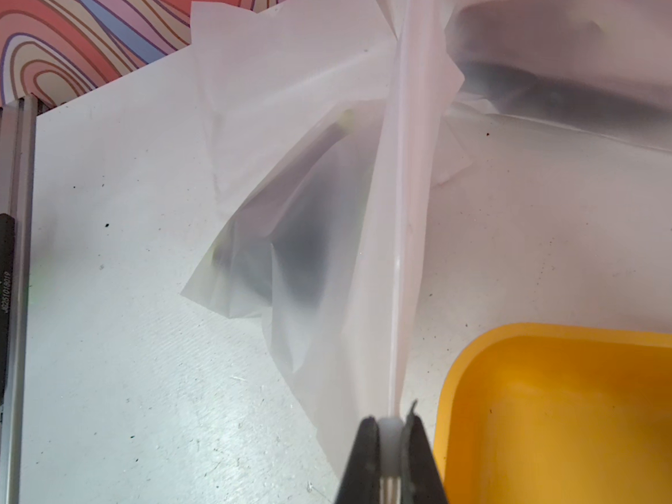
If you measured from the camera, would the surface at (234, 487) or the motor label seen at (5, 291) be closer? surface at (234, 487)
